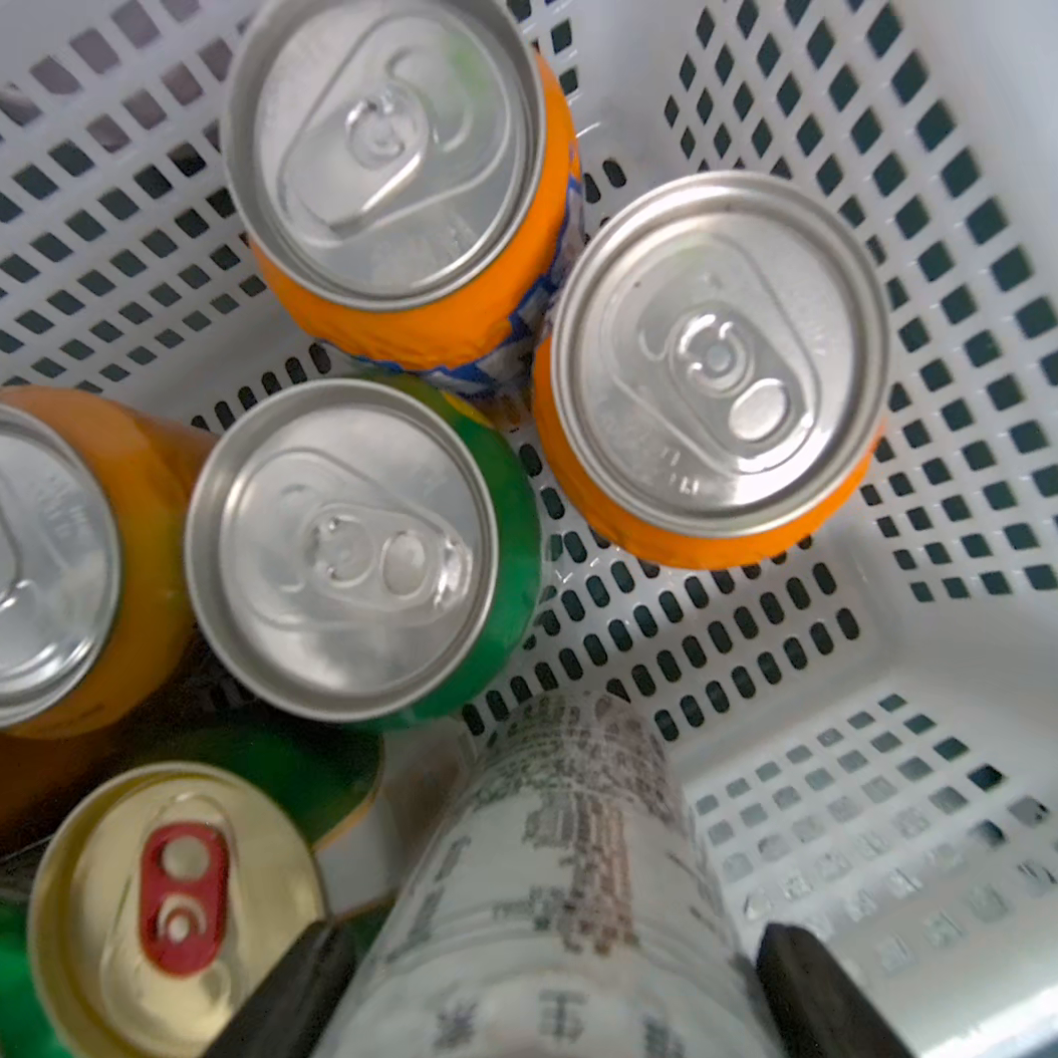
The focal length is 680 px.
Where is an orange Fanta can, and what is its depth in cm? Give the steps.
Location: (398, 127)
Edge pixels: (235, 198), (582, 198)
Apparent size = 582 − 235 = 347 px
Physical size ≈ 5.9 cm
Distance from the camera = focal length × physical size ÷ apparent size = 680 × 5.9 ÷ 347 = 11.6 cm
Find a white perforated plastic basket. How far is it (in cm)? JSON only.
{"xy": [1020, 721], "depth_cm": 16.7}
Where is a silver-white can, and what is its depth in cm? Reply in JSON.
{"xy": [551, 1039], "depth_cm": 5.8}
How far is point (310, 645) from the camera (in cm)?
11.6
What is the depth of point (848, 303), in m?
0.108
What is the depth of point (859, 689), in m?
0.216
